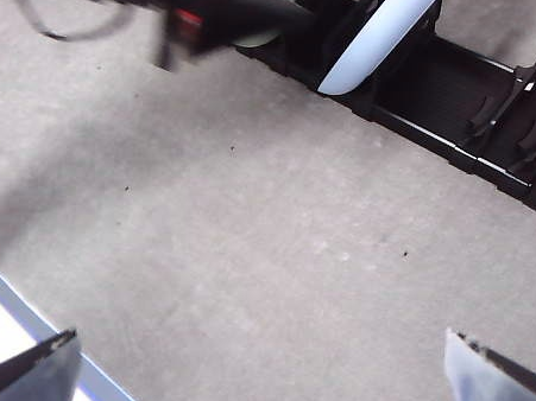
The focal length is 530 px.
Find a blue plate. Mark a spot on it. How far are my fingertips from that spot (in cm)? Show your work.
Where the fingertips would meet: pixel (275, 344), depth ≈ 13.4 cm
Blue plate: pixel (392, 12), depth ≈ 37.8 cm
Forward = object depth - fingertip depth = 37.8 - 13.4 = 24.4 cm
Right of the fingertips ≈ 8.2 cm
Down from the fingertips ≈ -18.7 cm
Total distance = √(forward² + right² + down²) = √(24.4² + 8.2² + (-18.7)²) = 31.8 cm
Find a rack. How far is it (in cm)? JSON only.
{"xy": [467, 94], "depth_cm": 54.2}
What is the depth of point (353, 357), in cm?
46.4
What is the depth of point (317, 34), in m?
0.59
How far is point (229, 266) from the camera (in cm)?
52.0
